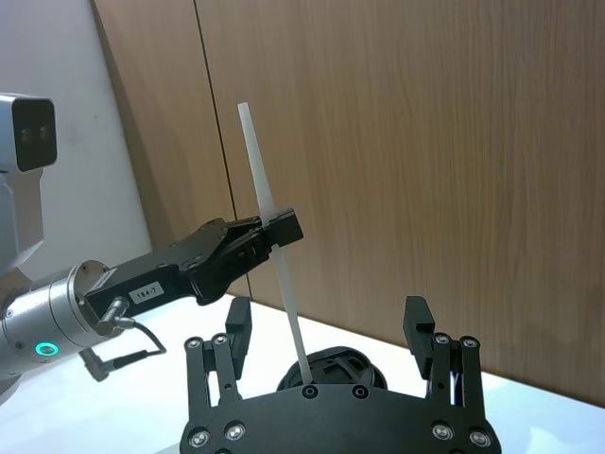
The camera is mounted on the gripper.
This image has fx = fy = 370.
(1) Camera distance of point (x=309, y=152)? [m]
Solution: Approx. 0.501 m
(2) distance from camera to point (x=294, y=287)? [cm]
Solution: Approx. 60.7 cm
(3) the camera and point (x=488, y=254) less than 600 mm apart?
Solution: Yes
